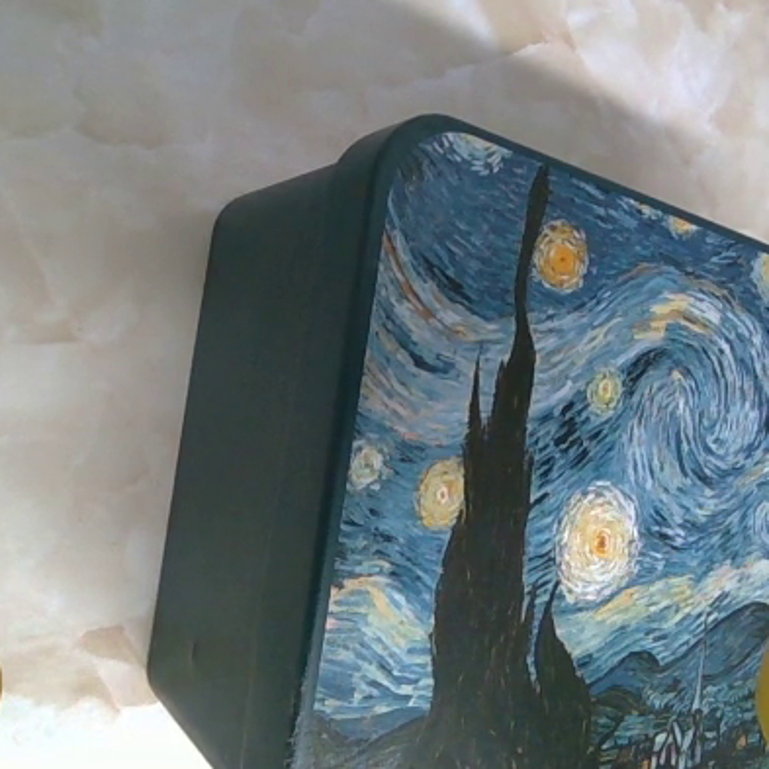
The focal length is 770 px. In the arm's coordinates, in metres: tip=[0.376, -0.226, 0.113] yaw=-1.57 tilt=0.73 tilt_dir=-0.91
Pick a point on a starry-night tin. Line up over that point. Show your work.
Starry-night tin: pixel (535, 437)
Spot straight below the gripper: (276, 599)
Error right in the image ≈ 0.047 m
Error up in the image ≈ 0.023 m
Image right, in the arm's axes = (cos(yaw), sin(yaw)) = (cos(-1.57), sin(-1.57)) = (0.001, -1.000)
Image up, in the arm's axes = (-sin(yaw), cos(yaw)) = (1.000, 0.001)
Move = error right · image right + error up · image up = 0.047 · (0.001, -1.000) + 0.023 · (1.000, 0.001) = (0.023, -0.047) m
Target = tip + move = (0.376, -0.226) + (0.023, -0.047) = (0.399, -0.273) m
Length of the move = √(0.023² + (-0.047)²) = 0.052 m
Lined up before the move (within 0.02 m)? 0.052 ≥ 0.02, so no
